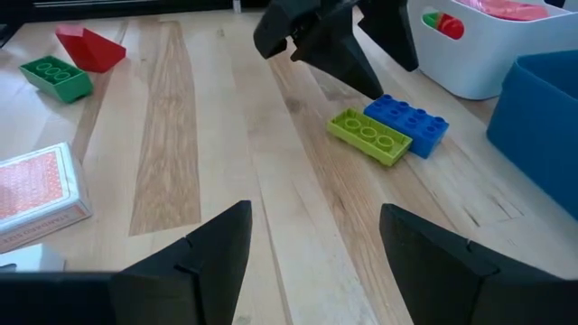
If the arm swaps the places of the orange-backed card pack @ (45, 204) and the yellow-green brick @ (370, 135), which way does the yellow-green brick @ (370, 135) travel in the image, left or right?
a. right
b. left
b
After a horizontal flip of this frame, like a selfie preview, where would the orange-backed card pack appear: right or left?
a. right
b. left
a
